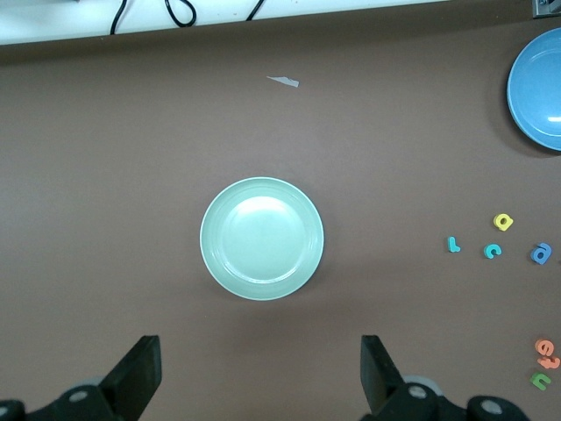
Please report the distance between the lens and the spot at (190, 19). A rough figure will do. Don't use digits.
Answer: Twenty-two inches
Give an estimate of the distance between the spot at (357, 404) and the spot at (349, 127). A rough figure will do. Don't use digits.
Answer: Eighteen inches
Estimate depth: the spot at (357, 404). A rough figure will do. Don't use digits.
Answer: Twenty-two inches
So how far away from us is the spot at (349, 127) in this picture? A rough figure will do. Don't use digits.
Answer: Twenty-two inches
